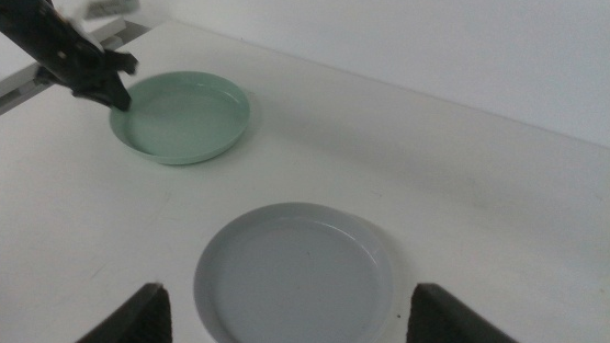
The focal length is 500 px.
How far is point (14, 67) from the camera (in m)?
0.84
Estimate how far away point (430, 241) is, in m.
0.51
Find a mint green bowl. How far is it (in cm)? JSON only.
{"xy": [180, 117], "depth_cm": 69.2}
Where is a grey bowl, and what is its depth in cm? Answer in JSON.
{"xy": [293, 287], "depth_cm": 47.2}
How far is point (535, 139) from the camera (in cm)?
59.7
